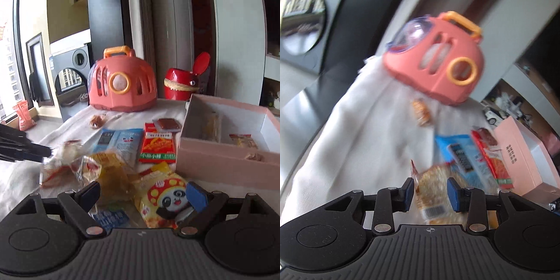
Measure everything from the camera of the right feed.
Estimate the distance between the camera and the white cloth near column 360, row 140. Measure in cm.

approx. 18.7 cm

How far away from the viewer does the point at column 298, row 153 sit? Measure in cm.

approx. 60.9 cm

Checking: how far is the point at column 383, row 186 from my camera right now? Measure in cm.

approx. 16.4 cm

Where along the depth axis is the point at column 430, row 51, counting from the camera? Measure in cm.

approx. 26.2 cm

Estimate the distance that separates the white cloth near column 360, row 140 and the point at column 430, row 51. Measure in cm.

approx. 19.9 cm

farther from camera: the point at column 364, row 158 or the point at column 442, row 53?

the point at column 442, row 53

